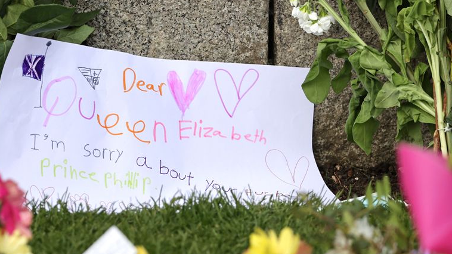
- Compare the depth of pixel (288,164) and pixel (437,192); which is closer to the camera?
A. pixel (437,192) B. pixel (288,164)
- A. pixel (437,192)
- What depth would a depth sensor at the camera report for the handwritten note @ (148,128)?
A. 464.0 cm B. 273.1 cm C. 160.7 cm D. 94.5 cm
- D. 94.5 cm
- How far is the green leaf @ (365,126) from where the picture was taken?
A. 91.5 cm B. 199.2 cm
- A. 91.5 cm
- Would you say pixel (411,37) sits under 160 cm away from the camera?
A. No B. Yes
- B. Yes
- In this picture, how far from the camera is pixel (83,51)?
A. 94.4 cm B. 57.4 cm
- A. 94.4 cm
